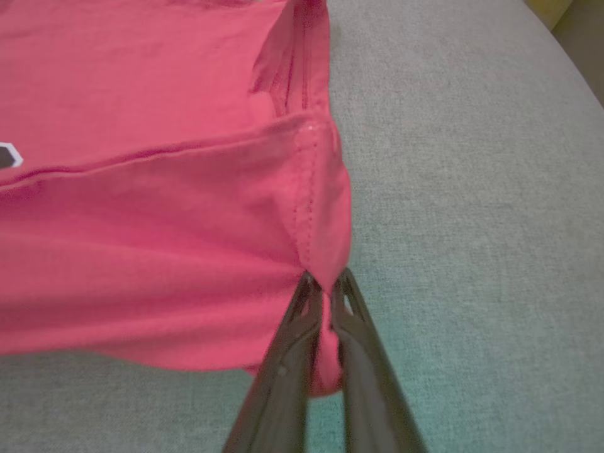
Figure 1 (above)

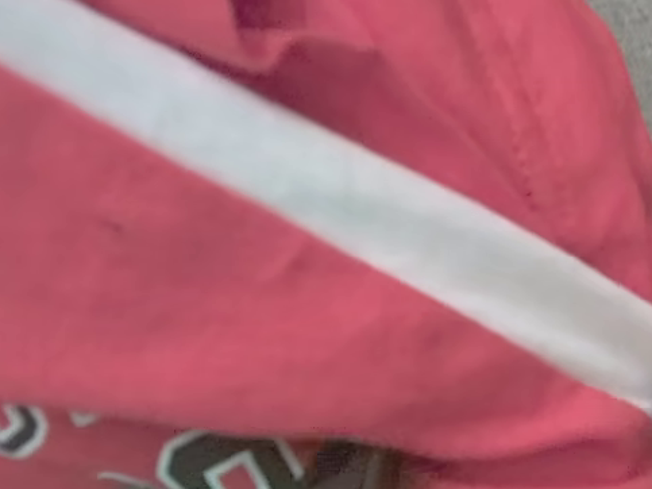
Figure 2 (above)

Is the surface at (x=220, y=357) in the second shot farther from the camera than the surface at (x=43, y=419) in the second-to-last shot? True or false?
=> false
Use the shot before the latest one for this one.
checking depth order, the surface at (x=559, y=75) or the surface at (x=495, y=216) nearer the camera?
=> the surface at (x=495, y=216)
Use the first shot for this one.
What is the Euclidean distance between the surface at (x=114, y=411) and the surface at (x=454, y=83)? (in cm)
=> 25.2 cm
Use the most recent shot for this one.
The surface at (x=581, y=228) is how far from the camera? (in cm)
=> 8.8 cm
